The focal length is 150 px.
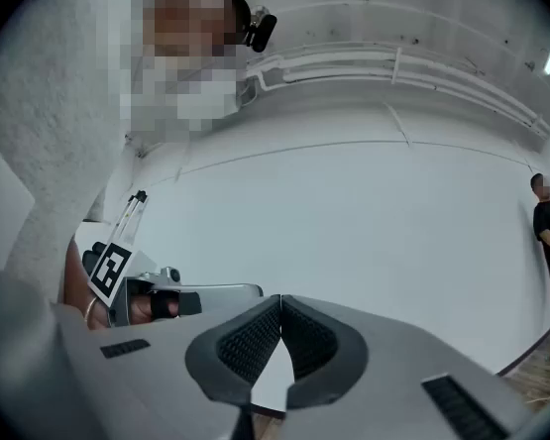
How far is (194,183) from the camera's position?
1432 mm

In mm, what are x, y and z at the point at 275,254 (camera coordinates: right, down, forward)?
(0, 217, 932)

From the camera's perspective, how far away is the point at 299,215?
0.976 metres

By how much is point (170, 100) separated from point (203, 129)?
595 millimetres

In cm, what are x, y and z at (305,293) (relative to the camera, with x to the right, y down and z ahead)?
(17.3, 42.2, 79.3)

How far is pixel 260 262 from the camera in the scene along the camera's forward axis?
3.085 feet

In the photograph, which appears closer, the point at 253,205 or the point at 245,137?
the point at 253,205

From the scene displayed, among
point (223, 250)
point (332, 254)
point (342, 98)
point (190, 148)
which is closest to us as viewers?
point (332, 254)

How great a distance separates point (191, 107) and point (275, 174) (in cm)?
142.3

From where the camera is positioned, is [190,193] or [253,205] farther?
[190,193]

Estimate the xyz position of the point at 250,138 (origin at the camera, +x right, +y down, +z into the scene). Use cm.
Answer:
(-26.0, -84.6, 142.7)

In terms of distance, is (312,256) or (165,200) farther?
(165,200)

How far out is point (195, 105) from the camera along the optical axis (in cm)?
139.0

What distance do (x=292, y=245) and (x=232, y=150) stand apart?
1.161 m

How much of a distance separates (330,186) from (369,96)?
1386 millimetres

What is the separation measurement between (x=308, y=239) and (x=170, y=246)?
122.8 centimetres

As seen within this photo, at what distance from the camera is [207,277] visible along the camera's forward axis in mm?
1010

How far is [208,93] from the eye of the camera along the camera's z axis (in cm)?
127.0

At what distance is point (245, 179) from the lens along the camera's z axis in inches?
48.55

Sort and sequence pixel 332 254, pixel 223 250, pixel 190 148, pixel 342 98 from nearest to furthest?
pixel 332 254, pixel 223 250, pixel 342 98, pixel 190 148

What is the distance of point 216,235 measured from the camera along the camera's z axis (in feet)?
3.658

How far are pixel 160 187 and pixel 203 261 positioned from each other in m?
1.332

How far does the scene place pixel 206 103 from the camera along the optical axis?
1.377m
